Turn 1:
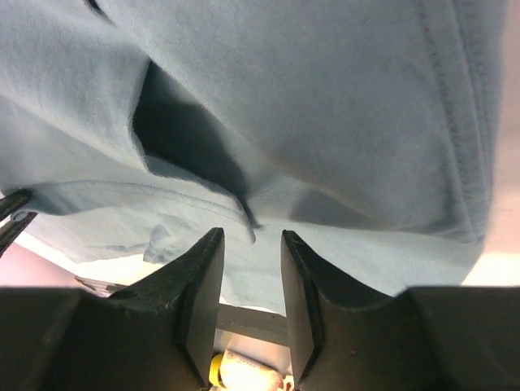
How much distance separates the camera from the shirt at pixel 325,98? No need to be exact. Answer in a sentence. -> I'd estimate 89 millimetres.
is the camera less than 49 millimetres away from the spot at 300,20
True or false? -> False.
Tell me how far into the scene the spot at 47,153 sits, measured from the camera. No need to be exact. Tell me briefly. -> Looks like 204 millimetres.
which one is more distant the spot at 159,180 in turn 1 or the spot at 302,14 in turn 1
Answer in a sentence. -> It would be the spot at 159,180 in turn 1.
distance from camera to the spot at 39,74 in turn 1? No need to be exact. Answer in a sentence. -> It's roughly 110 millimetres from the lens.
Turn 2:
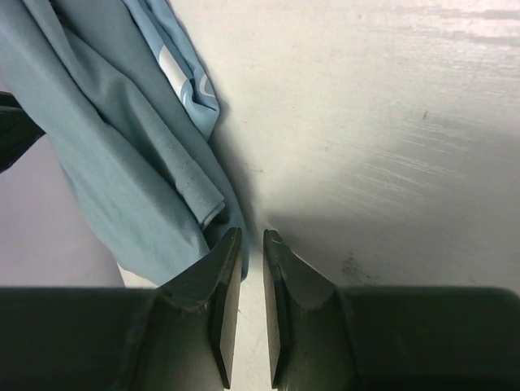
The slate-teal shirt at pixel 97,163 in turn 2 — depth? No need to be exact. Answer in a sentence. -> Its depth is about 162 millimetres.
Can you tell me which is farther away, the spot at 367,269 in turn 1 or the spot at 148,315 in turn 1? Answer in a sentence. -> I think the spot at 367,269 in turn 1.
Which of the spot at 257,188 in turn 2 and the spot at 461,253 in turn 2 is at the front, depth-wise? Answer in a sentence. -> I'd say the spot at 461,253 in turn 2.
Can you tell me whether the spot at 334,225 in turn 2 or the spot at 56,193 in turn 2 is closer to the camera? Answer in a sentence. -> The spot at 334,225 in turn 2 is nearer the lens.
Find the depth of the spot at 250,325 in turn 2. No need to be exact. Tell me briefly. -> Around 216 millimetres.
